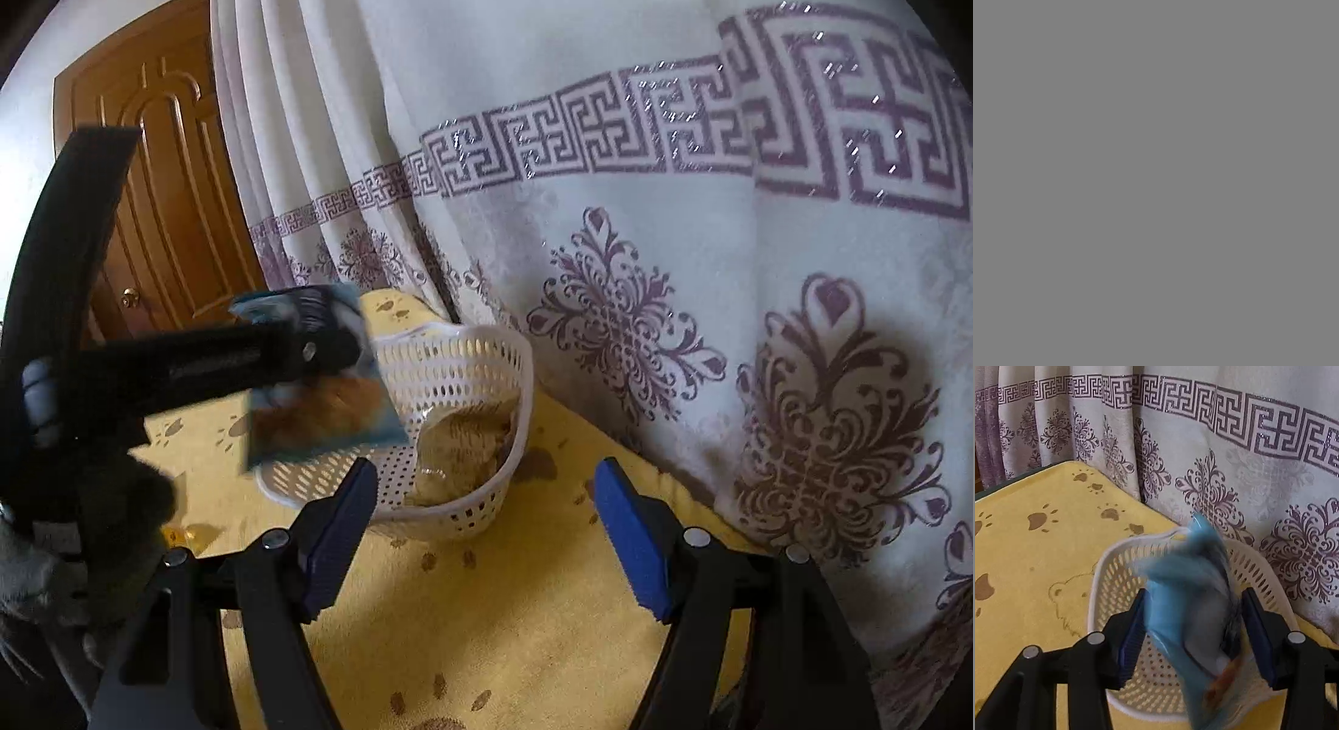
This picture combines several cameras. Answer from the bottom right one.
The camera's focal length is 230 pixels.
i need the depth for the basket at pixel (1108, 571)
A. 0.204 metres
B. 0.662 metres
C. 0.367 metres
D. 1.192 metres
A. 0.204 metres
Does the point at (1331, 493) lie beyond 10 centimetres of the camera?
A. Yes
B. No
A. Yes
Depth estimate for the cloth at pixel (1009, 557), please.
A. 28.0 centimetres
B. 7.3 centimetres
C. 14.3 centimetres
A. 28.0 centimetres
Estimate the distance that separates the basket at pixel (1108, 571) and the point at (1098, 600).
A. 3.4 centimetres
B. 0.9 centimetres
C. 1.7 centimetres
A. 3.4 centimetres
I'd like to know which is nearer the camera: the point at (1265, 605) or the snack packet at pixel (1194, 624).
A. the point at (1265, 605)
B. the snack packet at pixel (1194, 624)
B. the snack packet at pixel (1194, 624)
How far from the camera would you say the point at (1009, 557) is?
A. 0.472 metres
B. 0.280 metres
B. 0.280 metres
